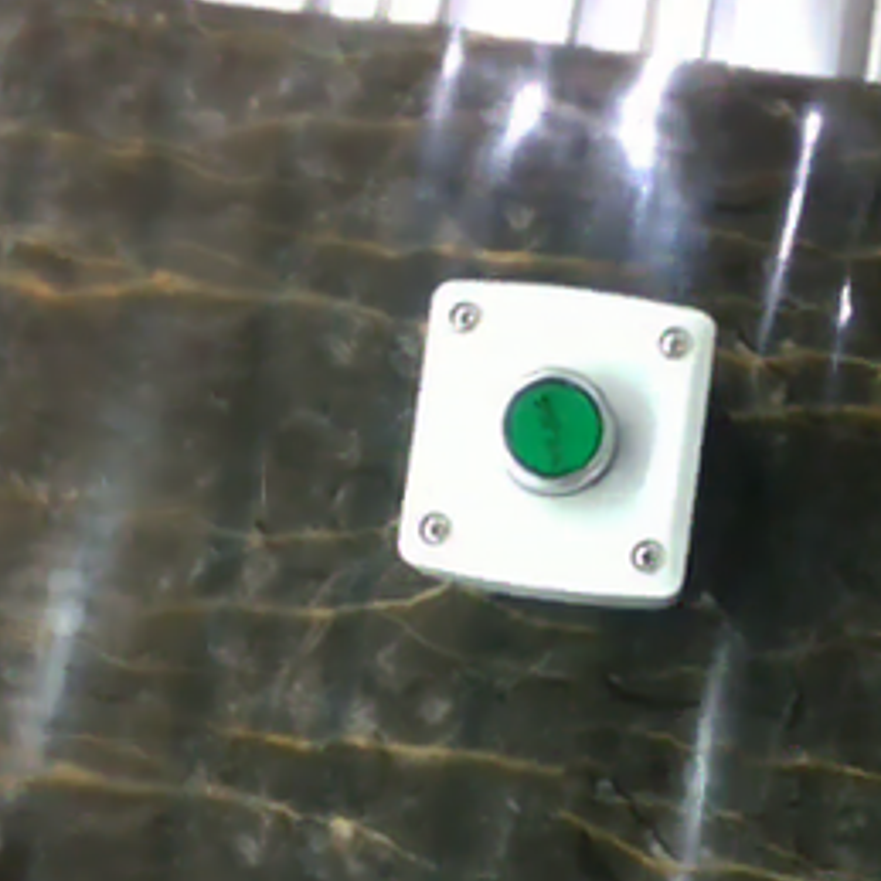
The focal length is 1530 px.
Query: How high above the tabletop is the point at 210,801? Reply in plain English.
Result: Measured up from the tabletop, the point at 210,801 is at 0.0 inches.
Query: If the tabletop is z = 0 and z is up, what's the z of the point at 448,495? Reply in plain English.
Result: Relative to the tabletop, the height of the point at 448,495 is 2.8 inches.
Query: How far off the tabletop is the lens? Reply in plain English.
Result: The lens's height over the tabletop is 17.1 inches.
